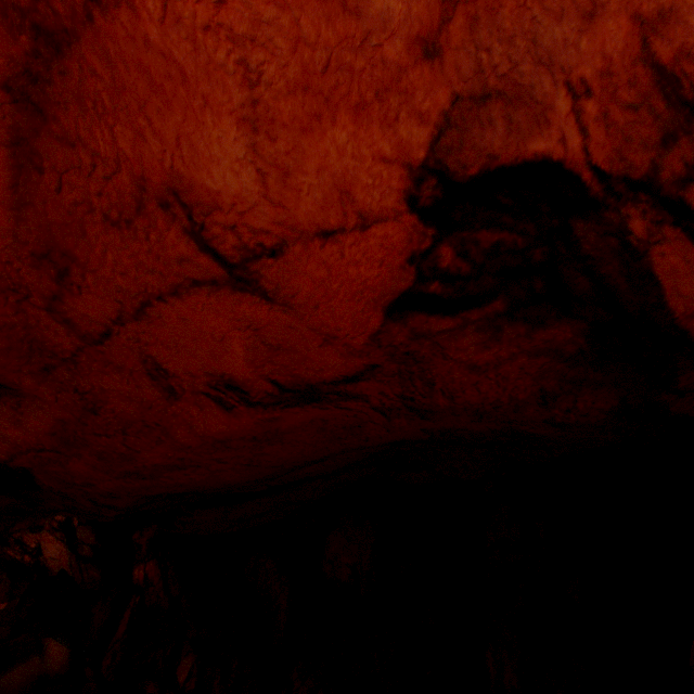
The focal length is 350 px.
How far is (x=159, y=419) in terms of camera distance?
3756 millimetres

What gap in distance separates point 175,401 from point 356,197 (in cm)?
271

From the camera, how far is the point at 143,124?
2254 mm

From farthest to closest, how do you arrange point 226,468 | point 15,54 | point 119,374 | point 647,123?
point 226,468, point 119,374, point 647,123, point 15,54

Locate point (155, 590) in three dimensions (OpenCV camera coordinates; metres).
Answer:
(-7.80, 9.93, 14.15)

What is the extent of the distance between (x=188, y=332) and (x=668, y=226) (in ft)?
13.9

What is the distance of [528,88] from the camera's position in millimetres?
2480

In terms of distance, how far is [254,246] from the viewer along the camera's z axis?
271cm

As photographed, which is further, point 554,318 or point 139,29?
point 554,318

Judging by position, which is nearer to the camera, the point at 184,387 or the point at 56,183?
the point at 56,183

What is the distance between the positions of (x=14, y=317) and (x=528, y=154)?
14.2ft

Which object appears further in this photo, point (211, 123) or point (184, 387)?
point (184, 387)

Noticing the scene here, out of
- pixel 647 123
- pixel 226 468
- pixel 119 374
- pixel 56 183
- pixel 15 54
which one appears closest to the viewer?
pixel 15 54

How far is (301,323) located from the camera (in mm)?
3104

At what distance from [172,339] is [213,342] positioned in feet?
1.18

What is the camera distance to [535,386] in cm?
376

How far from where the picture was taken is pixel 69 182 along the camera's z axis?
242cm

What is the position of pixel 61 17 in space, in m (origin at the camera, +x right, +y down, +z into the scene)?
(-1.63, -1.87, 1.98)

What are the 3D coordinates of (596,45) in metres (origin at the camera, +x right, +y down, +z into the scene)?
(1.75, -2.11, 2.43)

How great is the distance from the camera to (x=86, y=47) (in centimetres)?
205

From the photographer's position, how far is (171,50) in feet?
6.70

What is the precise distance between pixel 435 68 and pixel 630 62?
1.49 m

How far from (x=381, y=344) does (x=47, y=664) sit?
19718 millimetres
